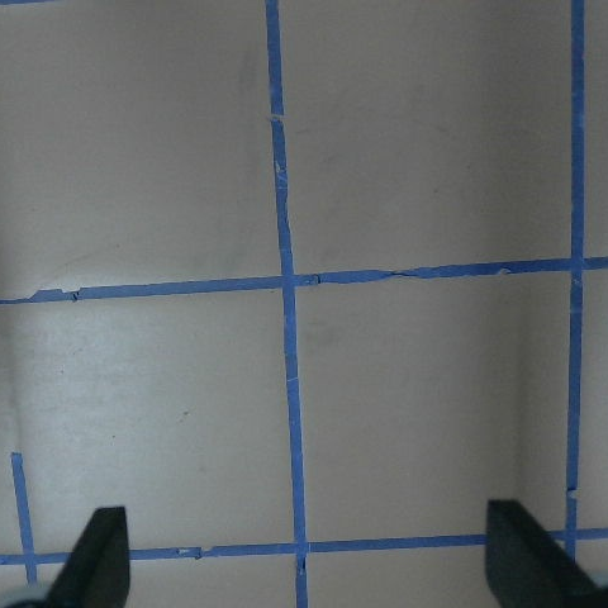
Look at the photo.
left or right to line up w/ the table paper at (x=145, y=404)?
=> Left
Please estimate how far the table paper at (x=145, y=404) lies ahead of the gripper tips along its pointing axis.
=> About 34.4 centimeters
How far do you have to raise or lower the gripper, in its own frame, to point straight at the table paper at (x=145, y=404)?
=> 6.8 centimeters down
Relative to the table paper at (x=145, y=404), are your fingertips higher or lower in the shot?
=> Lower
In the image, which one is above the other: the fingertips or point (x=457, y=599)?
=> The fingertips
